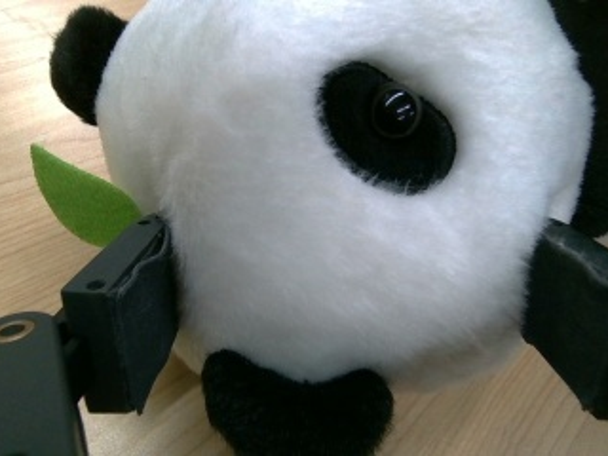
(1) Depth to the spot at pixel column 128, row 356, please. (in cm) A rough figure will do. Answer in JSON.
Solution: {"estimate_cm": 7}
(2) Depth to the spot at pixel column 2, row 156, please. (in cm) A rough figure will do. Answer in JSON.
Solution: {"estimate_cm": 16}
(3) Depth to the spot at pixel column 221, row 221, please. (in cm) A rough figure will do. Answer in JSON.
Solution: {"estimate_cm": 8}
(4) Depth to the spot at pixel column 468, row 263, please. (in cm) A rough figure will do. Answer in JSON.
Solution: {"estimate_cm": 8}
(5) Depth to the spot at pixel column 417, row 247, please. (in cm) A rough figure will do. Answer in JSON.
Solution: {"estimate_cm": 8}
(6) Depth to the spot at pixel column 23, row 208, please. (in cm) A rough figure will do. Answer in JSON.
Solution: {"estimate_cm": 15}
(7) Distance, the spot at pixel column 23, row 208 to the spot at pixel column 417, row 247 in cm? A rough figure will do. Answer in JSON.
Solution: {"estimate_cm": 15}
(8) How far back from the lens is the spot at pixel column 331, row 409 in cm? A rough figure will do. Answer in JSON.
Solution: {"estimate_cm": 7}
